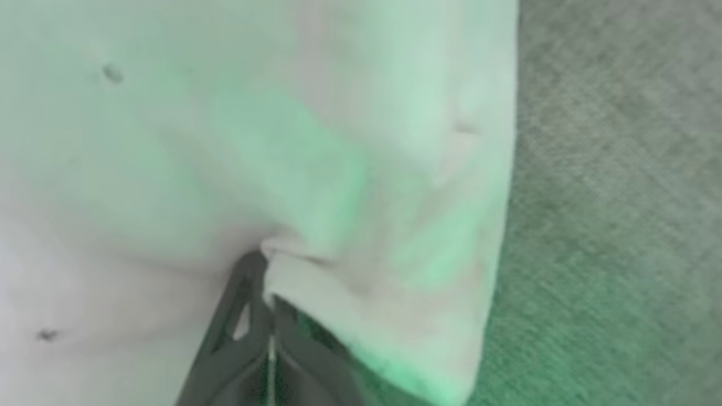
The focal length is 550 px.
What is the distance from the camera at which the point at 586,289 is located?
103 millimetres

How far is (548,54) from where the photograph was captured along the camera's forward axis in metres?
0.094

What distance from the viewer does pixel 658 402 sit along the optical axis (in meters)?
0.110

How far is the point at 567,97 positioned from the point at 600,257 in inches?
1.12

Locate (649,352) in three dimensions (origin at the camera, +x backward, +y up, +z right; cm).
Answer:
(-10.8, -2.6, 5.0)

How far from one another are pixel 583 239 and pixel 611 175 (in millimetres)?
12

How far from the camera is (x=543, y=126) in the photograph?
0.096 meters

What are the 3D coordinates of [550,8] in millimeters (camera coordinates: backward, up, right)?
(-93, 32, 30)

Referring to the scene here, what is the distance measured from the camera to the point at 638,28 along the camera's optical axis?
9.7 cm

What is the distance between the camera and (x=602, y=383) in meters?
0.107

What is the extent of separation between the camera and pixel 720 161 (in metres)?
0.104

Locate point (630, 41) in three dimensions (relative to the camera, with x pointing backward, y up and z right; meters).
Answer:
(-0.097, 0.027, 0.044)

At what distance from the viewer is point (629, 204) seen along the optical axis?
0.334 ft

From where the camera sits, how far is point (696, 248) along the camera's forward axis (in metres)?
0.106
